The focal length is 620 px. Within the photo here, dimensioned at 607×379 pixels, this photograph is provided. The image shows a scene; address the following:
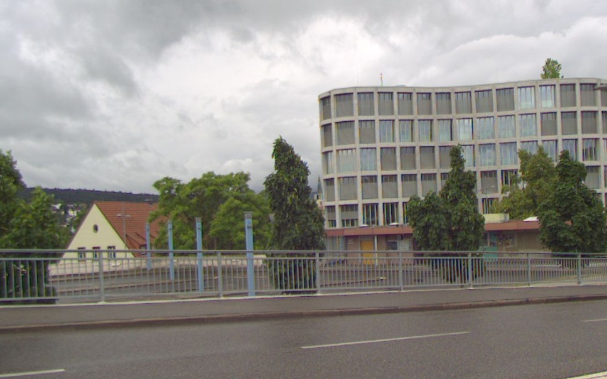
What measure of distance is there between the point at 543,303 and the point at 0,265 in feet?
35.1

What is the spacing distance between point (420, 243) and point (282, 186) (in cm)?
583

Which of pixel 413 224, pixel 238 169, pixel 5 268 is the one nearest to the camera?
pixel 5 268

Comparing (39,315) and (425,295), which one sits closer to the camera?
(39,315)

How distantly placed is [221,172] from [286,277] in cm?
4515

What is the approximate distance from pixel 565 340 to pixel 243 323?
490cm

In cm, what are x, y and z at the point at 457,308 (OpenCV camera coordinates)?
(313, 232, 1230)

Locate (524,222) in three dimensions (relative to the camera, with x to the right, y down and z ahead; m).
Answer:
(15.97, 2.27, 43.92)

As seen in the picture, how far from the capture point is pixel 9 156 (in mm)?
12831

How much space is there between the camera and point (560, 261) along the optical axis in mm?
21415

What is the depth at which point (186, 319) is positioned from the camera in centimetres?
1059

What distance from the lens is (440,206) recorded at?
1811 cm

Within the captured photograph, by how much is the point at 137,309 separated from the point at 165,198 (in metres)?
49.7

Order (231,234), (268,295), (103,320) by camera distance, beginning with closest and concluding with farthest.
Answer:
(103,320)
(268,295)
(231,234)

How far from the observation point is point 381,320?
34.9 feet

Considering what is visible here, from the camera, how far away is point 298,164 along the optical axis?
1572 centimetres

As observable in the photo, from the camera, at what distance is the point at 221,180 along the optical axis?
5637 cm

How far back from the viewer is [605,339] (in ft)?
27.2

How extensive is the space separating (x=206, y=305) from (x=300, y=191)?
4788mm

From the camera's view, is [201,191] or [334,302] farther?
[201,191]

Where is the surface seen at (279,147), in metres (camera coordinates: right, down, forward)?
(-0.59, -1.02, 15.74)

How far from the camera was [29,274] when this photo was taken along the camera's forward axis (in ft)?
24.1
